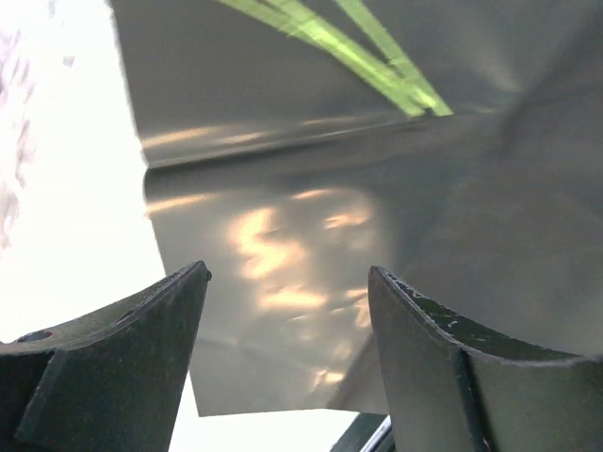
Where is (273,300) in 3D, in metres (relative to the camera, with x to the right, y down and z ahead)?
(-0.025, 0.069, 0.354)

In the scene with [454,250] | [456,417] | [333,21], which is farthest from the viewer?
[454,250]

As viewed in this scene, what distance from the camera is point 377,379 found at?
14.87 inches

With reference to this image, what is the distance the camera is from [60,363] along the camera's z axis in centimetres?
6.0

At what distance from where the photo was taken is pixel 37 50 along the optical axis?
0.975 feet

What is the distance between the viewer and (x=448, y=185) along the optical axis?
330 millimetres

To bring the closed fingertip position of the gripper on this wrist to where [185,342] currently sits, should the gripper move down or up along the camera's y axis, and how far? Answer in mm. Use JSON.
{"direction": "down", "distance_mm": 21}

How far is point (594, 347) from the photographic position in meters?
0.370

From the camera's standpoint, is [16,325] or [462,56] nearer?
[462,56]

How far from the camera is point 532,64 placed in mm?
307

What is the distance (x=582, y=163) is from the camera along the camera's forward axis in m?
0.328

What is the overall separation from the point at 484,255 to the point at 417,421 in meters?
0.299

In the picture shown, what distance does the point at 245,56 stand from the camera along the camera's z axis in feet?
0.988

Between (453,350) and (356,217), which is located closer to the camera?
(453,350)

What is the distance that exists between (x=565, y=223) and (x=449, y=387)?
35.0cm

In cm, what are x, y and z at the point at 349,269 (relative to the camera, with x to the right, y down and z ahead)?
(4.6, 3.9, 34.7)

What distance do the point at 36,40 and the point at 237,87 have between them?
0.544 ft

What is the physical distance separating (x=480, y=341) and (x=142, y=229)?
317 millimetres

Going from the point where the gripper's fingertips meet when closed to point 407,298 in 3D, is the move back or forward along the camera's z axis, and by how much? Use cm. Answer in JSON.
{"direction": "back", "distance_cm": 4.4}

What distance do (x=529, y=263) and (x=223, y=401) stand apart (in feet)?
1.094

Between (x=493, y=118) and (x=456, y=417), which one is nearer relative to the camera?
(x=456, y=417)

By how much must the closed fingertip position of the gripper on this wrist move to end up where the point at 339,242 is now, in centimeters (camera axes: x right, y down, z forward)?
(4.2, -0.5, 19.2)

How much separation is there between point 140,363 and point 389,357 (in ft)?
0.235

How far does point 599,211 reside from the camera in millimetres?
337

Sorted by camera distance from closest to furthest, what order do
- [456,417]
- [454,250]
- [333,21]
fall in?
[456,417] < [333,21] < [454,250]

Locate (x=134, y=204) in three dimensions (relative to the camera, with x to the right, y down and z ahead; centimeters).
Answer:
(-14.9, -2.1, 32.9)

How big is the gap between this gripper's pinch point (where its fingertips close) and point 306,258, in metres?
0.195
